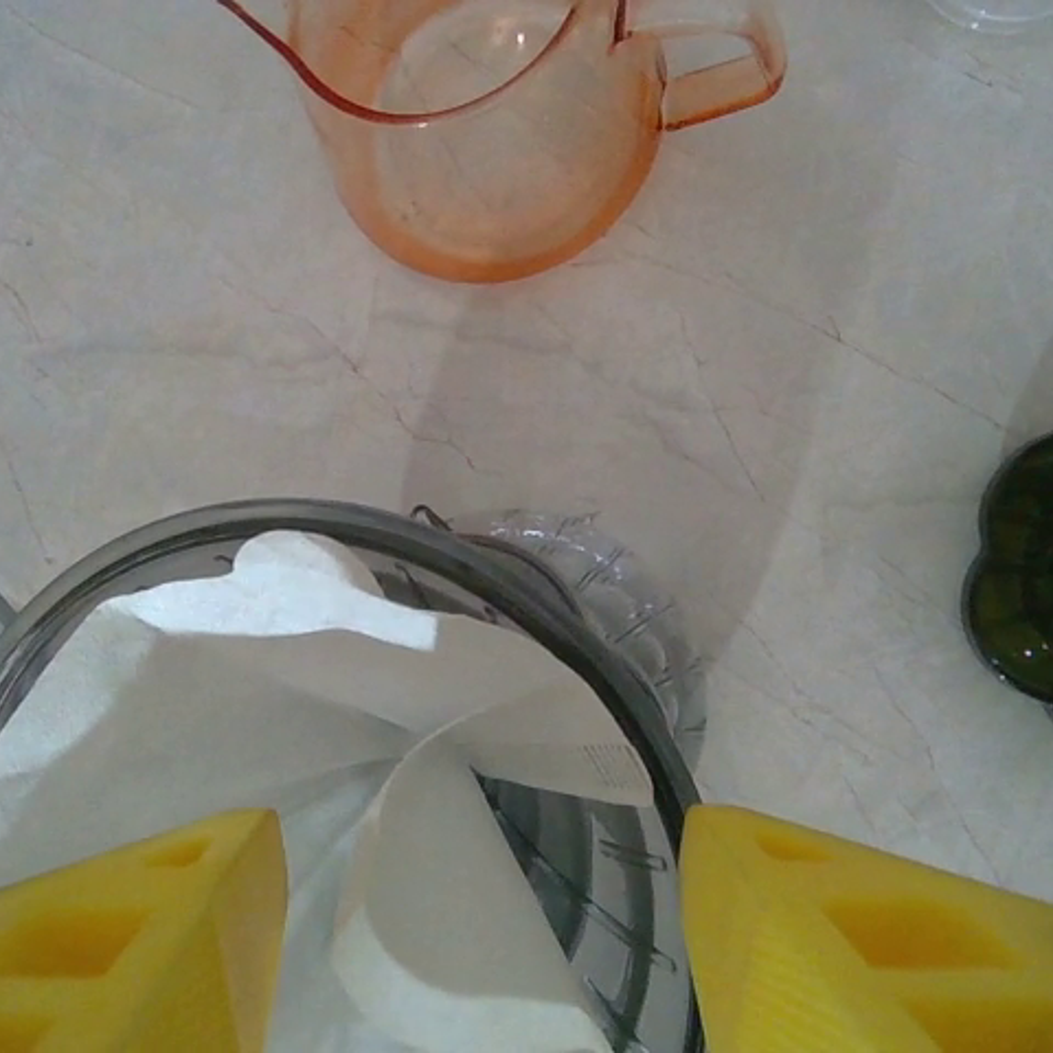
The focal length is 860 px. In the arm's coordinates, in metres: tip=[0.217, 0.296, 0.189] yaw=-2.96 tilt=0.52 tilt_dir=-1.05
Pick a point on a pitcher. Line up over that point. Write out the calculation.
Pitcher: pixel (540, 141)
Spot straight below the gripper: (482, 844)
Error right in the picture ≈ -0.010 m, after correcting for the viewing angle (in raw pixels, the point is right of the landing spot)
Error up in the picture ≈ 0.160 m
Picture right, in the arm's axes = (cos(yaw), sin(yaw)) = (cos(-2.96), sin(-2.96)) = (-0.984, -0.181)
Picture up, in the arm's axes = (-sin(yaw), cos(yaw)) = (0.181, -0.984)
Move = error right · picture right + error up · picture up = -0.010 · (-0.984, -0.181) + 0.160 · (0.181, -0.984) = (0.039, -0.156) m
Target = tip + move = (0.217, 0.296) + (0.039, -0.156) = (0.256, 0.140) m
Length of the move = √(0.039² + (-0.156)²) = 0.161 m
Lined up to begin with (within 0.02 m)? 0.161 ≥ 0.02, so no
